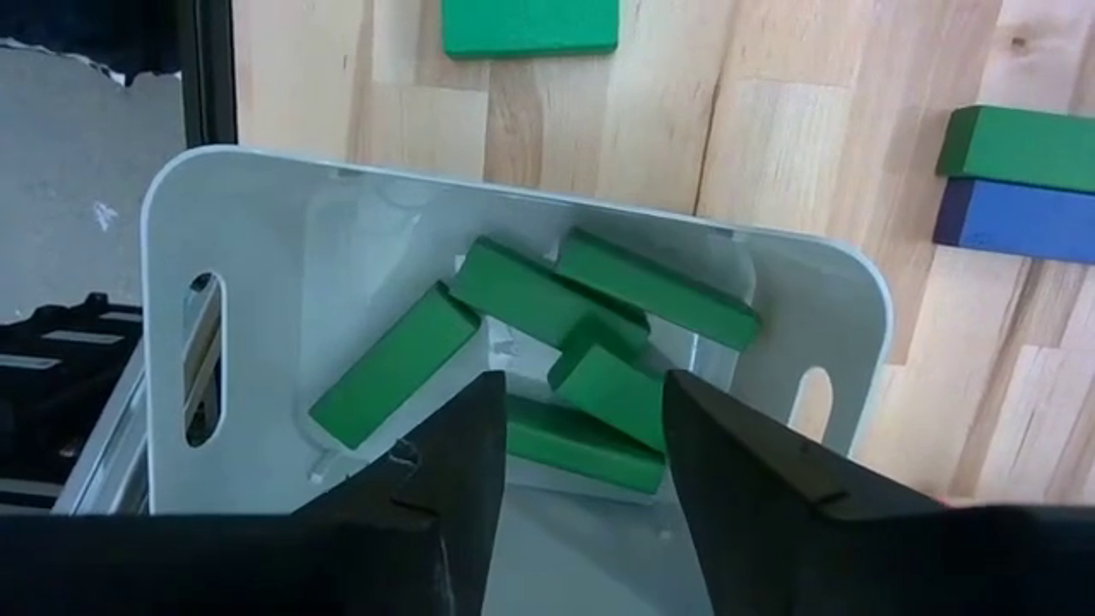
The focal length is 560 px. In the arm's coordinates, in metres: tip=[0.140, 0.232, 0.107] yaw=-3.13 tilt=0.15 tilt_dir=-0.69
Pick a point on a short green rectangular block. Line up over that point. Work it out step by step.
Short green rectangular block: pixel (637, 281)
Going straight down, the gripper lands at: (603, 286)
Error right in the image ≈ 0.012 m
Error up in the image ≈ 0.002 m
Image right, in the arm's axes = (cos(yaw), sin(yaw)) = (cos(-3.13), sin(-3.13)) = (-1.000, -0.012)
Image up, in the arm's axes = (-sin(yaw), cos(yaw)) = (0.012, -1.000)
Move = error right · image right + error up · image up = 0.012 · (-1.000, -0.012) + 0.002 · (0.012, -1.000) = (-0.012, -0.002) m
New position = tip + move = (0.140, 0.232) + (-0.012, -0.002) = (0.128, 0.230) m
Length of the move = √((-0.012)² + (-0.002)²) = 0.012 m
Lined up before the move (within 0.02 m)? 0.012 < 0.02, so yes
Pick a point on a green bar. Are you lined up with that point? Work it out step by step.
Green bar: pixel (507, 284)
Going straight down, the gripper lands at: (603, 286)
Error right in the image ≈ -0.035 m
Error up in the image ≈ -0.001 m
Image right, in the arm's axes = (cos(yaw), sin(yaw)) = (cos(-3.13), sin(-3.13)) = (-1.000, -0.012)
Image up, in the arm's axes = (-sin(yaw), cos(yaw)) = (0.012, -1.000)
Move = error right · image right + error up · image up = -0.035 · (-1.000, -0.012) + (-0.001) · (0.012, -1.000) = (0.035, 0.001) m
New position = tip + move = (0.140, 0.232) + (0.035, 0.001) = (0.175, 0.233) m
Length of the move = √(0.035² + 0.001²) = 0.035 m
Lined up (within 0.02 m)? 0.035 ≥ 0.02, so no
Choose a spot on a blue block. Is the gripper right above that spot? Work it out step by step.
Blue block: pixel (1013, 219)
Going straight down, the gripper lands at: (603, 286)
Error right in the image ≈ 0.143 m
Error up in the image ≈ 0.024 m
Image right, in the arm's axes = (cos(yaw), sin(yaw)) = (cos(-3.13), sin(-3.13)) = (-1.000, -0.012)
Image up, in the arm's axes = (-sin(yaw), cos(yaw)) = (0.012, -1.000)
Move = error right · image right + error up · image up = 0.143 · (-1.000, -0.012) + 0.024 · (0.012, -1.000) = (-0.143, -0.026) m
New position = tip + move = (0.140, 0.232) + (-0.143, -0.026) = (-0.003, 0.206) m
Length of the move = √((-0.143)² + (-0.026)²) = 0.145 m
Lined up (within 0.02 m)? 0.145 ≥ 0.02, so no
